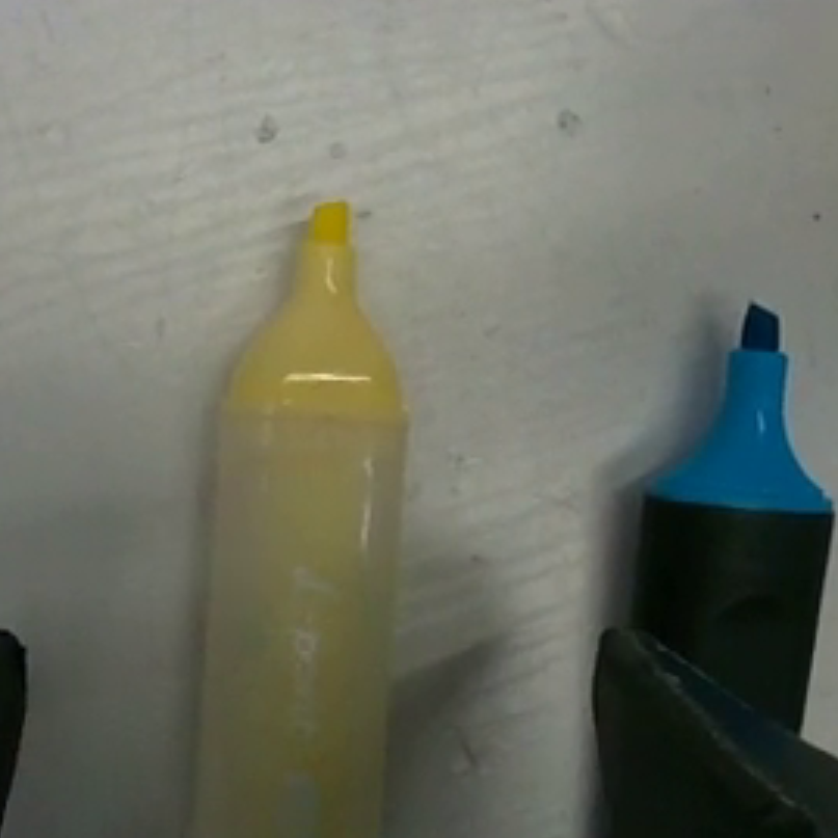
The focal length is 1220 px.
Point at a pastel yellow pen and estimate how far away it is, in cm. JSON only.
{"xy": [313, 419], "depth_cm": 14.7}
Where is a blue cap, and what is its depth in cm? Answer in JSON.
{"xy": [739, 468], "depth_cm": 16.1}
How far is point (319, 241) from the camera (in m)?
0.15
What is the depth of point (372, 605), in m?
0.15
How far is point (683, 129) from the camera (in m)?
0.17
